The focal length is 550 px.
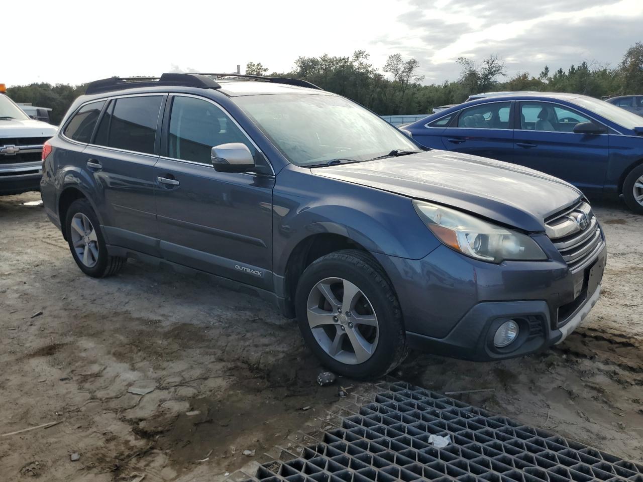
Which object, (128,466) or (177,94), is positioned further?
(177,94)

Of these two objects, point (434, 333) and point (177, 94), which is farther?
point (177, 94)

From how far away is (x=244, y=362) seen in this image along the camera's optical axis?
358 cm

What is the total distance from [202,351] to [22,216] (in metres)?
5.84

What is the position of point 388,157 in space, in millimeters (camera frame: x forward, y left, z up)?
(3885, -474, 587)

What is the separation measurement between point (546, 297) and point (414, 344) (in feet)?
2.33

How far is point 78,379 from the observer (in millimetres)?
3412

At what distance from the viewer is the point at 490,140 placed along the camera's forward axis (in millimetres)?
7621

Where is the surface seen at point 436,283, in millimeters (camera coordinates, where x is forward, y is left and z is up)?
(2770, -578, -214)

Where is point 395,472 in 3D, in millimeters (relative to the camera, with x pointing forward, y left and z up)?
(2412, -323, -1017)

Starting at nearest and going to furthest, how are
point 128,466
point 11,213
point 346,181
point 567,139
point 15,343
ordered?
point 128,466 → point 346,181 → point 15,343 → point 567,139 → point 11,213

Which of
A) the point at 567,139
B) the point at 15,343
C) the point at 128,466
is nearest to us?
the point at 128,466

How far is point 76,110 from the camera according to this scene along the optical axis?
5270 millimetres

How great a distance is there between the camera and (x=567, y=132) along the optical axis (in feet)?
23.4

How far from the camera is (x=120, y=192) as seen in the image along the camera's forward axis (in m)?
4.50

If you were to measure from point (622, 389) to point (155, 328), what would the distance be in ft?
10.3

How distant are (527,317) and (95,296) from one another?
11.9 feet

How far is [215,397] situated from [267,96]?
217 centimetres

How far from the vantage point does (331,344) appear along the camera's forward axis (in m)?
3.28

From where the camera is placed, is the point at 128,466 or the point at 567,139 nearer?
the point at 128,466

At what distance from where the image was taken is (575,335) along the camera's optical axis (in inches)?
148

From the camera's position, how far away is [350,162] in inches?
143

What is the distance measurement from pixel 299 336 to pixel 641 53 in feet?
130
